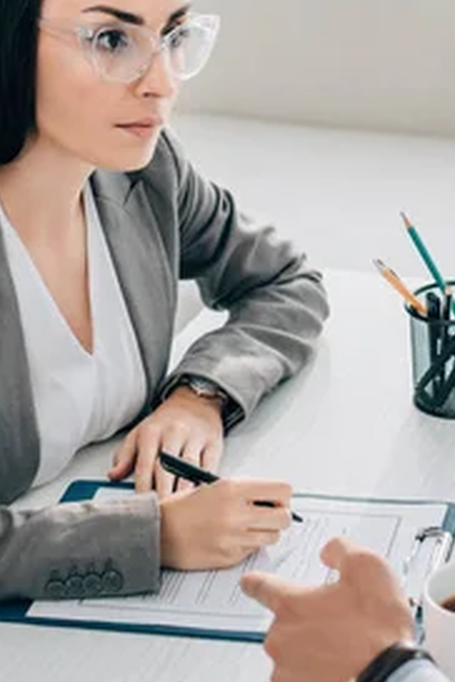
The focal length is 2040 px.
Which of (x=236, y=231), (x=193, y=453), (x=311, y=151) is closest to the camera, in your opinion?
(x=193, y=453)

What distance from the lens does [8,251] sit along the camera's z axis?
1.81 meters

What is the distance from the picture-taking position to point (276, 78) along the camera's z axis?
351 centimetres

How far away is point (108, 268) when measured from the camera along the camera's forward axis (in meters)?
1.93

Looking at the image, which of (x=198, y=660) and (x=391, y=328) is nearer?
(x=198, y=660)

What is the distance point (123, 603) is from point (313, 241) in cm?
155

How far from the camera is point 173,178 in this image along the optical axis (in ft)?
6.61

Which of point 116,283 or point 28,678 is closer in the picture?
point 28,678

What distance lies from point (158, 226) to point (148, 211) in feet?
0.06

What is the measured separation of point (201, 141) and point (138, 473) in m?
1.77

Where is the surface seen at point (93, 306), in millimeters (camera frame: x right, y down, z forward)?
(-124, -33, 1900)

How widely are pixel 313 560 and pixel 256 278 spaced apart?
1.86 ft

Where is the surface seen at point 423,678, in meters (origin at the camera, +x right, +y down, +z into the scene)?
(0.12, 0.20, 1.24)

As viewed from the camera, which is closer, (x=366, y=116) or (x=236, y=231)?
(x=236, y=231)

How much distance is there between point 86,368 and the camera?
6.09 feet

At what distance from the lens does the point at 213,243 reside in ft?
6.92

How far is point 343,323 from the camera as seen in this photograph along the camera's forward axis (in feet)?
6.75

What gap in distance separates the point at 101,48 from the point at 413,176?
151 cm

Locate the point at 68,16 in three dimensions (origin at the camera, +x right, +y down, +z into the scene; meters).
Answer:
(-0.14, -0.29, 1.79)

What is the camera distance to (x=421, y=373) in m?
1.83

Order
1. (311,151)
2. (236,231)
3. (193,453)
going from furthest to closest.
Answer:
1. (311,151)
2. (236,231)
3. (193,453)

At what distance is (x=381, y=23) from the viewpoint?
3398 mm

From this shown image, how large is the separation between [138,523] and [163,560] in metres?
0.04
